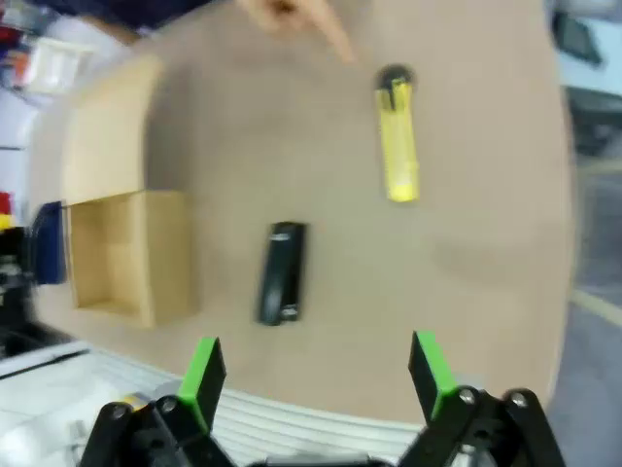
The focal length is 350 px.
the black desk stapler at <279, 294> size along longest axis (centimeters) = 11.5
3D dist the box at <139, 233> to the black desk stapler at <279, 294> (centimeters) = 19.9
